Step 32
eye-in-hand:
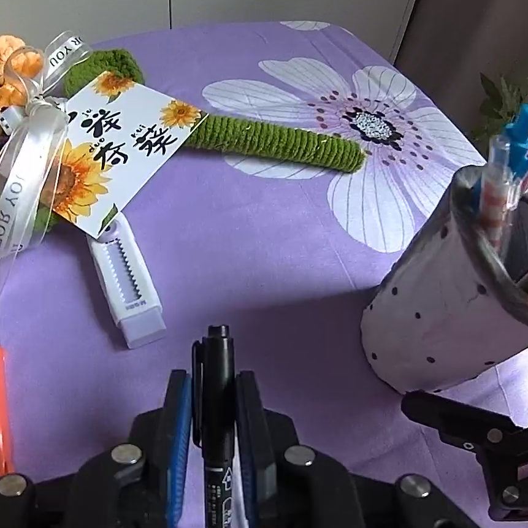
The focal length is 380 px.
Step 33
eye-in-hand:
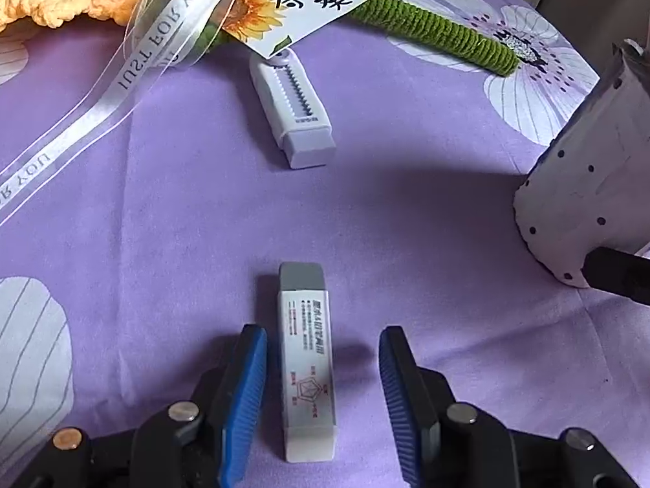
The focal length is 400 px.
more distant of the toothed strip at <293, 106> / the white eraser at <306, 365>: toothed strip
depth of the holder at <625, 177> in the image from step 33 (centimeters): 11.7
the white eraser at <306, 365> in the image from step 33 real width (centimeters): 1.6
